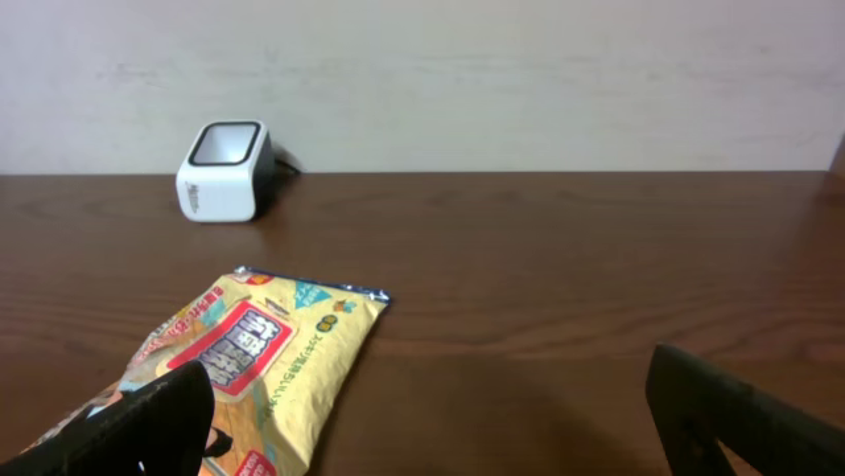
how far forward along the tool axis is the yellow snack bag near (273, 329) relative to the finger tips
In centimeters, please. ~16.7 centimeters
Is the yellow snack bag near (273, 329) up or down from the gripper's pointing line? Down
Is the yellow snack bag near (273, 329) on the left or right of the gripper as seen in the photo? Left
